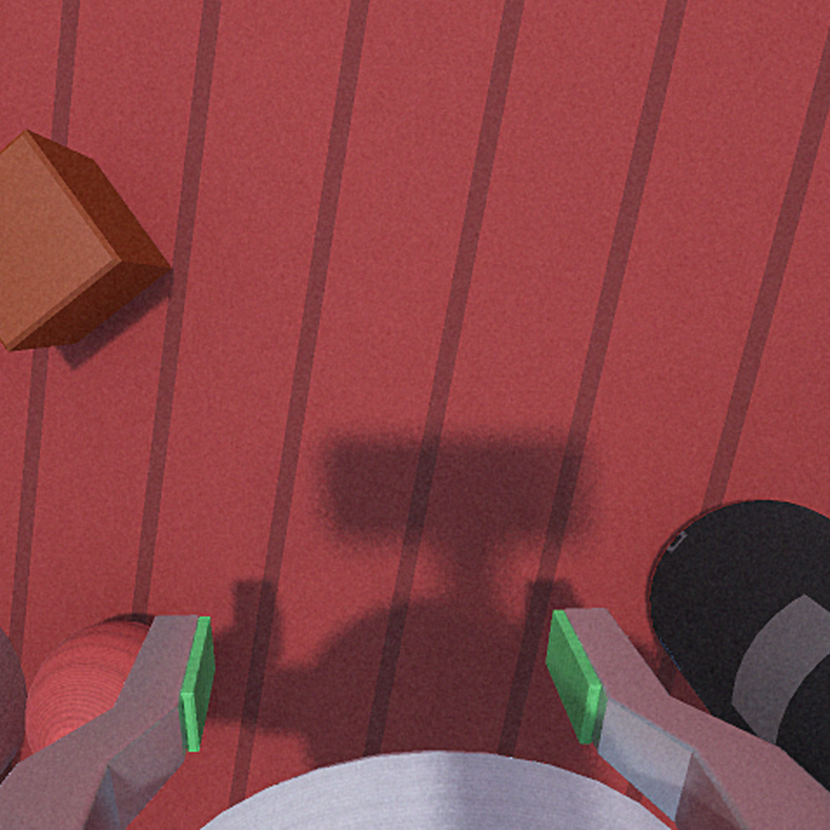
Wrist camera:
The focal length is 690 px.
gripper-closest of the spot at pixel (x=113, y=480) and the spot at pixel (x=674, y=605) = spot at pixel (x=674, y=605)
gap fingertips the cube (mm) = 112
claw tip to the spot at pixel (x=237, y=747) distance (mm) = 96
